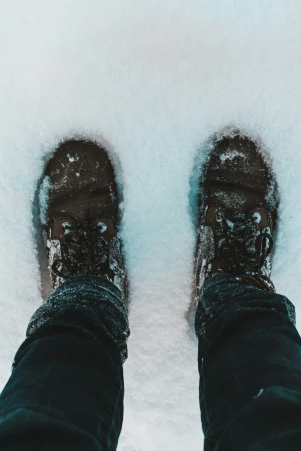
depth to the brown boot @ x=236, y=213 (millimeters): 541
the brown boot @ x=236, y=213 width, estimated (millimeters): 102
